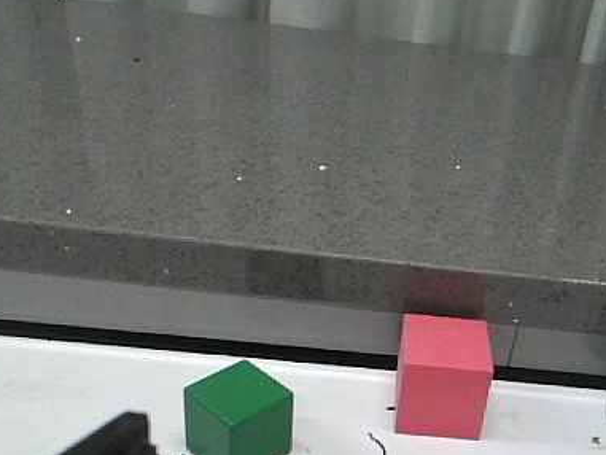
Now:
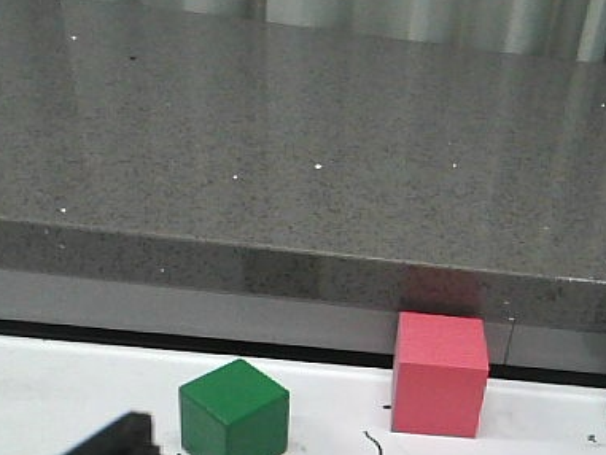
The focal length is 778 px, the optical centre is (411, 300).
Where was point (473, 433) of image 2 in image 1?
[477, 435]
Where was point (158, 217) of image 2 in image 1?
[162, 218]
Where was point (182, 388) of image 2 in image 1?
[186, 389]
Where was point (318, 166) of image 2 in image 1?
[323, 167]
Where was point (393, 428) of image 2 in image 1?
[397, 430]
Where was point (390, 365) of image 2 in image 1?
[394, 366]
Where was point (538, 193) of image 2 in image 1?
[542, 195]
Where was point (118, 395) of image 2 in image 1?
[122, 396]
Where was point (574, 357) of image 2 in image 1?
[578, 359]
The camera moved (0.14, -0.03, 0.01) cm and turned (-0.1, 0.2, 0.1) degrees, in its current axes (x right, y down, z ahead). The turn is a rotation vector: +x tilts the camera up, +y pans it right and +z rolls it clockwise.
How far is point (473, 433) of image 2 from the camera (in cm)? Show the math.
Same point in image 1: (477, 435)
Lens distortion: small
Corrected for the turn = (477, 435) rotated by (0.1, -0.2, -0.1) degrees = (474, 433)
Disparity in x = 474 - 473 = 1 px, too small to triangulate
Estimated depth: about 53.4 cm
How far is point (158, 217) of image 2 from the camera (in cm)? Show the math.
Same point in image 1: (162, 218)
Lens distortion: small
Corrected for the turn = (162, 218) rotated by (0.1, -0.2, -0.1) degrees = (159, 217)
Disparity in x = 159 - 158 = 1 px, too small to triangulate
Estimated depth: about 55.5 cm
